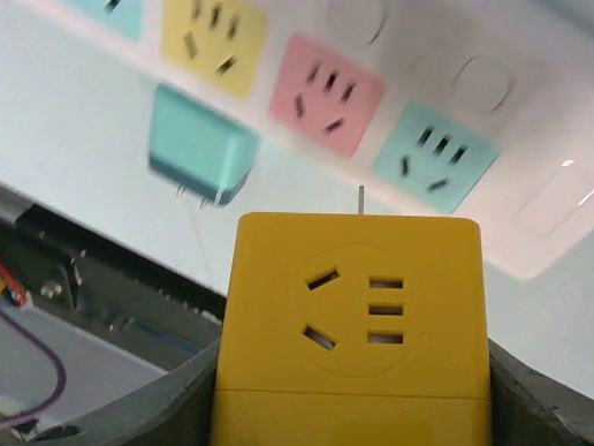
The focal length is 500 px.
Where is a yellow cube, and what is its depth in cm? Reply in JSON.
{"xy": [353, 398], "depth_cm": 9.9}
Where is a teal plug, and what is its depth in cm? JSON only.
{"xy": [200, 146], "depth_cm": 20.4}
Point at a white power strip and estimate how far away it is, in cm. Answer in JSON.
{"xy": [486, 60], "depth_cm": 14.1}
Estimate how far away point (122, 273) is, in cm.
34.4
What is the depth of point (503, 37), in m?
0.135
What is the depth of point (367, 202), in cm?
23.2
